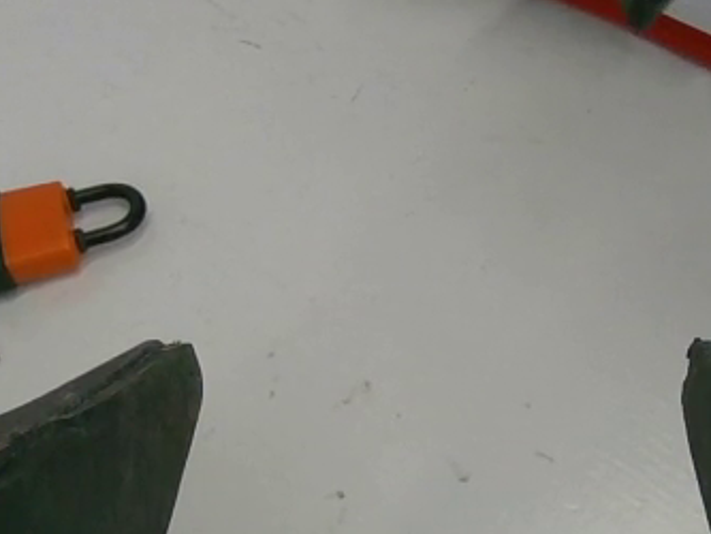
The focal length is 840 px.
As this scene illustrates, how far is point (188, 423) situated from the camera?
0.15 meters

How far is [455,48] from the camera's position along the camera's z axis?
16.44 inches

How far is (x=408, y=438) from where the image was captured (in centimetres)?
29.9

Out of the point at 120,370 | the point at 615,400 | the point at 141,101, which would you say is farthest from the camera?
the point at 141,101

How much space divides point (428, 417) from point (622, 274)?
10.0 centimetres

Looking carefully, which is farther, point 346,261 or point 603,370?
point 346,261

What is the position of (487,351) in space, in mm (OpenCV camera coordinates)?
(51, 32, 317)

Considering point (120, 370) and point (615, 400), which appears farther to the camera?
point (615, 400)

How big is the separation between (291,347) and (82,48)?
217mm

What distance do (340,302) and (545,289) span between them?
82mm

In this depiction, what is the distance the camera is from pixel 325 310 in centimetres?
33.4

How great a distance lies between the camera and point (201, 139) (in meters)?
0.40

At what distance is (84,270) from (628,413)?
22.6cm

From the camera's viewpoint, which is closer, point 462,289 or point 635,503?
point 635,503

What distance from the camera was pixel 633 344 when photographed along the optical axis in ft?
1.02

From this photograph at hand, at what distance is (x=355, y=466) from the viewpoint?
0.30 meters

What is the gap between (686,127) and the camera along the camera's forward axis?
1.223 ft

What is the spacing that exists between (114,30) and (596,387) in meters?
0.31

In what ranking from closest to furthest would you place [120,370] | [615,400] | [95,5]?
[120,370]
[615,400]
[95,5]

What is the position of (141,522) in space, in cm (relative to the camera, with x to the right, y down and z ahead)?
(-3.2, 3.8, 12.9)

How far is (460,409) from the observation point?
0.999ft

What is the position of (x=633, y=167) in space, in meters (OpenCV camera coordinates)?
(0.123, -0.044, 0.362)
